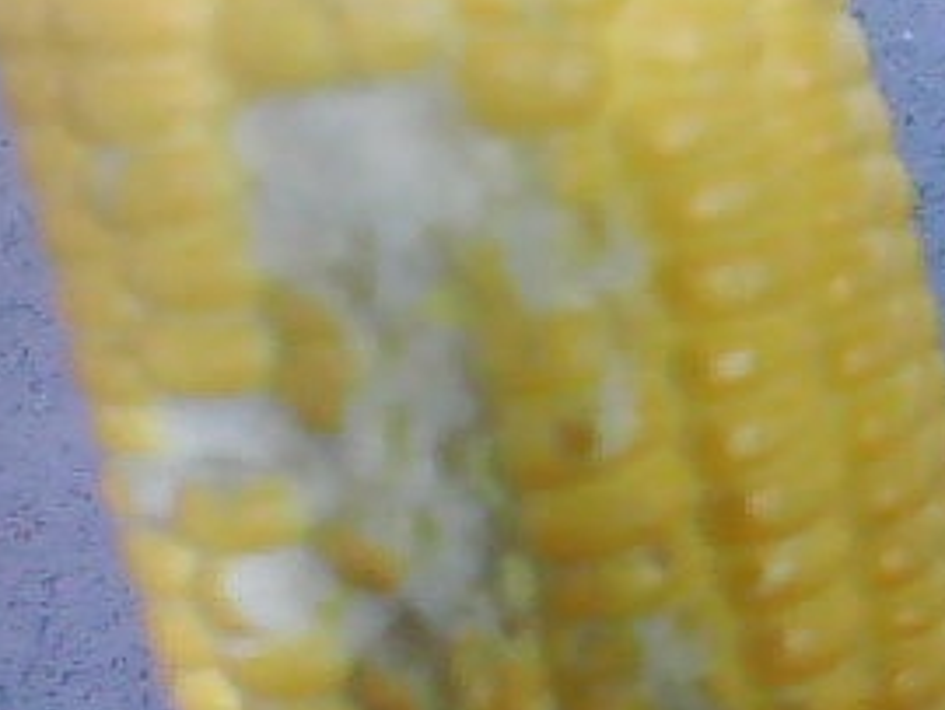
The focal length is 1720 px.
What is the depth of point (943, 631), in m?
0.098
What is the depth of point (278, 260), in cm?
8.6
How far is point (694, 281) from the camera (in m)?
0.087
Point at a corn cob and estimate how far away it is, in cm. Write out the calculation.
Position in the image: (474, 201)
Endpoints: (126, 551), (939, 340)
Span in the image = √((939 − 126)² + (551 − 340)²) = 840 px
True span ≈ 4.5 cm
Depth = focal length × true span / span in the image = 1720 × 4.5 / 840 = 9.2 cm
